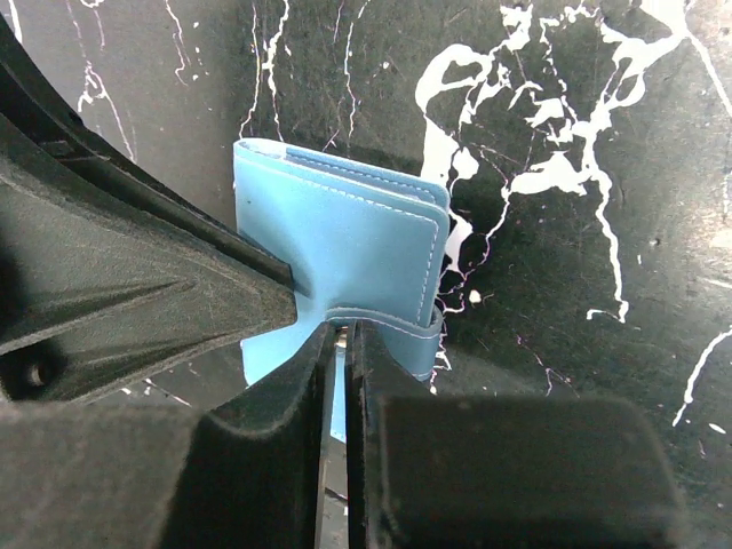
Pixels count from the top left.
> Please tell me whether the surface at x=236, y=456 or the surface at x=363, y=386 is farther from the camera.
The surface at x=363, y=386.
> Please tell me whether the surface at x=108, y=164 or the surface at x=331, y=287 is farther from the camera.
The surface at x=331, y=287.
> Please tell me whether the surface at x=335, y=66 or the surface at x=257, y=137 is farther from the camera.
The surface at x=257, y=137.
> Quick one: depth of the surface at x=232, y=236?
6 inches.
